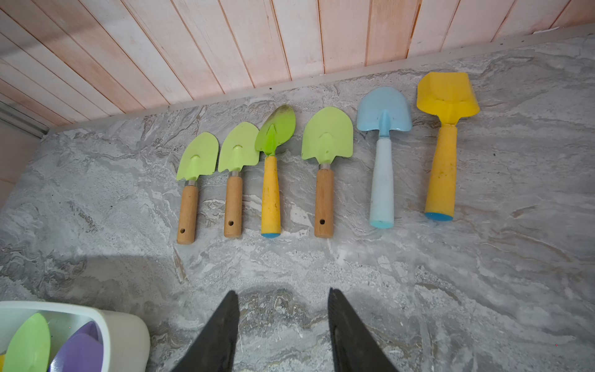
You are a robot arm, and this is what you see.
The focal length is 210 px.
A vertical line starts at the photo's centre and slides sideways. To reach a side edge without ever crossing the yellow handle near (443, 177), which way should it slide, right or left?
left
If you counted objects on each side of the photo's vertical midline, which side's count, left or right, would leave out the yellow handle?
left
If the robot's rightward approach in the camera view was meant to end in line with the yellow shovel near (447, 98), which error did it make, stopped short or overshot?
stopped short
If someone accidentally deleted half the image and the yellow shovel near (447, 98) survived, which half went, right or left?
left
